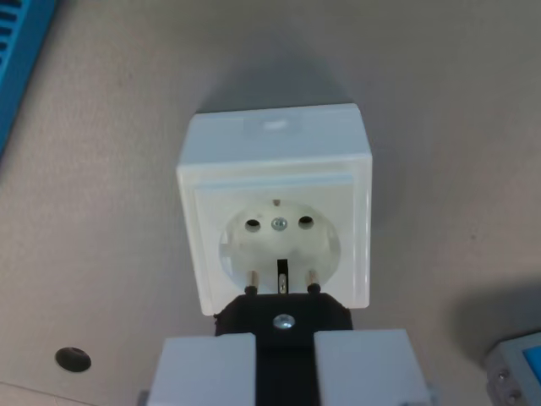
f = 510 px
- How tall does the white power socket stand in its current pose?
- It stands 0.050 metres high.
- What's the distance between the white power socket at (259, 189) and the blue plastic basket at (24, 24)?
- The distance is about 0.086 metres.
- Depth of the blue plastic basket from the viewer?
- The camera is 0.153 metres from the blue plastic basket.
